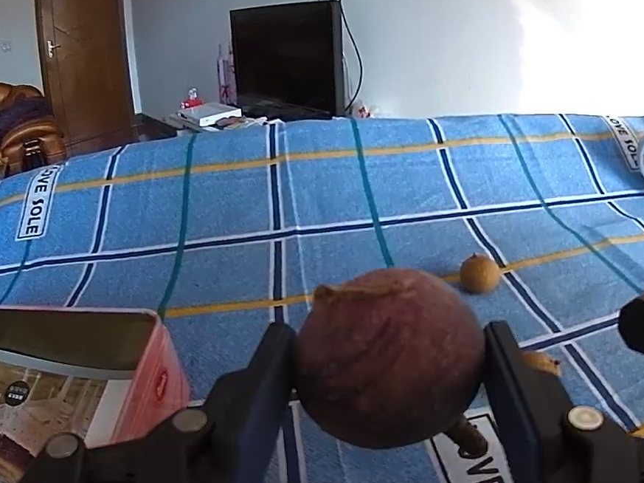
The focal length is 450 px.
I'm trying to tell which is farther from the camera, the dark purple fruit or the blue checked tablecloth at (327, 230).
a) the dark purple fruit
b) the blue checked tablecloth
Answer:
b
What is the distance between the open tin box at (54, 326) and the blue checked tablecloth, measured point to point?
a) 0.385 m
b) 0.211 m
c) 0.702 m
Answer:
b
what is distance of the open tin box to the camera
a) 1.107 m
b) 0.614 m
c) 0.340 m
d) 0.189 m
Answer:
d
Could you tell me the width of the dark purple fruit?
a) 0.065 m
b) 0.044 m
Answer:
b
